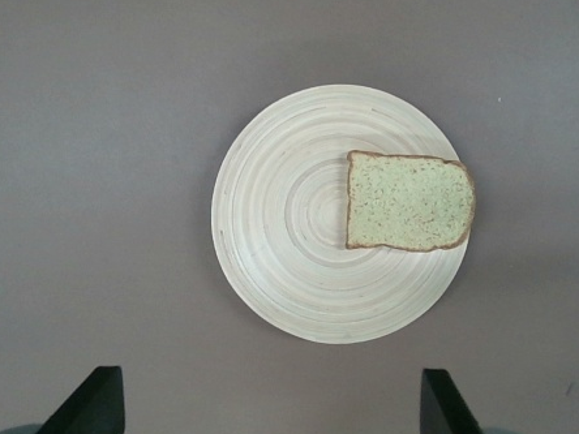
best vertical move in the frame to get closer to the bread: up
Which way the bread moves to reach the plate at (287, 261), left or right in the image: left.
